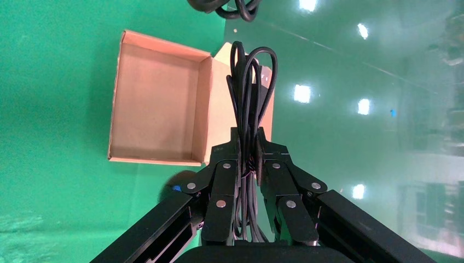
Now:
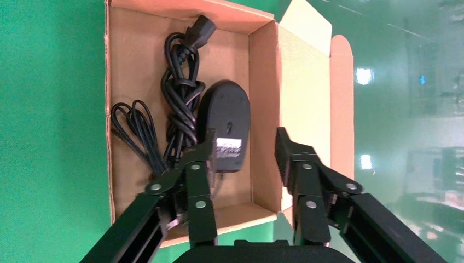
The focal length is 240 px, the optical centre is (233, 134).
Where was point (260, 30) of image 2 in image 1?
[204, 60]
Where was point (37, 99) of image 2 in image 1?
[82, 86]
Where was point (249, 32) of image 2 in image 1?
[198, 61]
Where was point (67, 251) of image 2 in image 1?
[86, 163]
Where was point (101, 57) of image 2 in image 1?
[115, 68]
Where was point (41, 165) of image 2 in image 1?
[80, 117]
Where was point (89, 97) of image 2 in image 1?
[107, 88]
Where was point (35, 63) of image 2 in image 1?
[84, 69]
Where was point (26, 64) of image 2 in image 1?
[80, 69]
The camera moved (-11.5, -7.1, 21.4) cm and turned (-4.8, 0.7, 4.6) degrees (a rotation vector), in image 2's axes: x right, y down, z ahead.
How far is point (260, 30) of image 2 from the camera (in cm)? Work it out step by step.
Match in image 1: (204, 60)
Lens distortion: small
Corrected for the turn = (204, 60) rotated by (4.8, -0.7, -4.6) degrees = (193, 40)
Shift in x = 193 − 260 = -67 px
Pixels from centre = 193 − 233 = -40 px
Depth = (focal length × move right − pixels from centre × move ahead) ÷ shift = (240 × (-11.5) − (-40) × 21.4) ÷ (-67) = (-2760 − (-856)) ÷ (-67) = -1904 ÷ (-67) = 28.4 cm
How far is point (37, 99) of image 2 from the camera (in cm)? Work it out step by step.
Match in image 1: (82, 86)
Lens distortion: small
Corrected for the turn = (82, 86) rotated by (4.8, -0.7, -4.6) degrees = (71, 77)
Shift in x = 71 − 37 = 34 px
Pixels from centre = 71 − 233 = -162 px
Depth = (focal length × move right − pixels from centre × move ahead) ÷ shift = (240 × (-11.5) − (-162) × 21.4) ÷ 34 = (-2760 − (-3466.8)) ÷ 34 = 706.8 ÷ 34 = 20.8 cm
